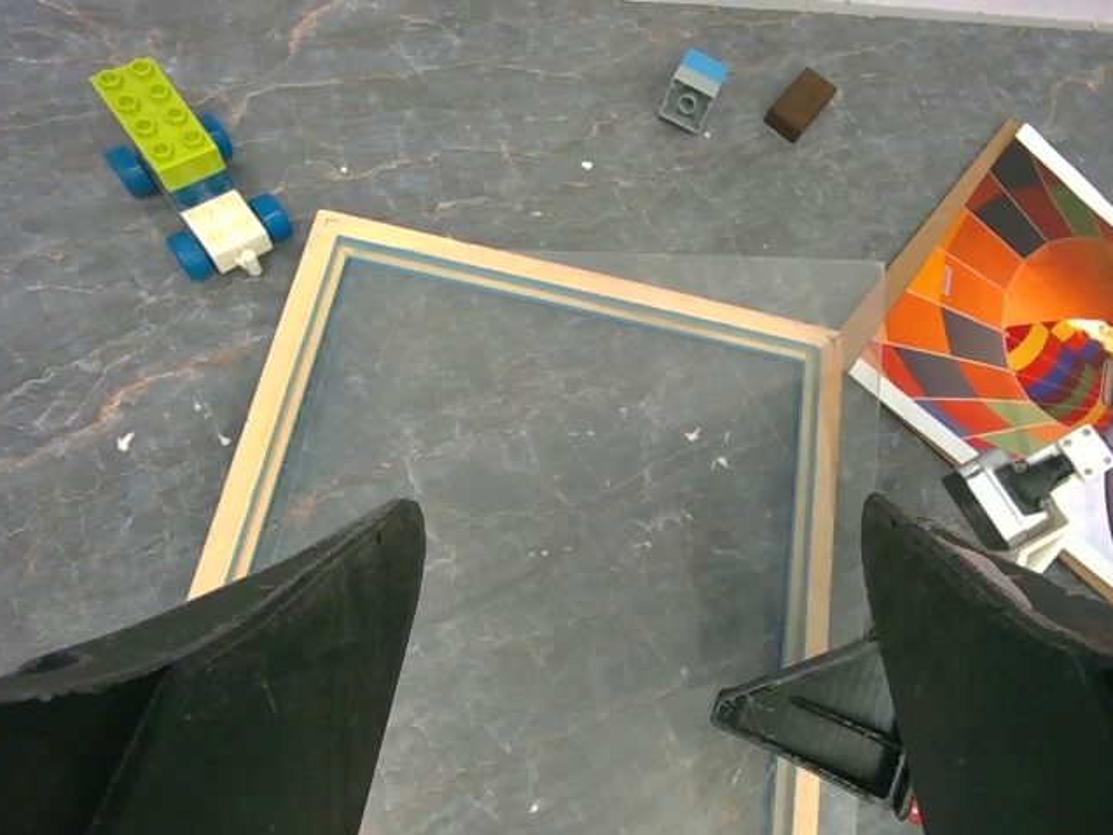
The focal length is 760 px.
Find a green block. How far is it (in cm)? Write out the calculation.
Position in the image: (156, 117)
Endpoints: (121, 66), (198, 180)
Size in the image = sqrt((198 - 121)^2 + (180 - 66)^2) = 138 px
Actual size: about 6.7 cm
Distance = focal length * actual size / size in the image = 760 * 6.7 / 138 = 36.9 cm
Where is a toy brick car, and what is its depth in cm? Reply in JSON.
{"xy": [172, 165], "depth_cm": 38.2}
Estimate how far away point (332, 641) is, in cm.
10.4
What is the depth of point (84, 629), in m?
0.36
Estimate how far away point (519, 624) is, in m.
0.41
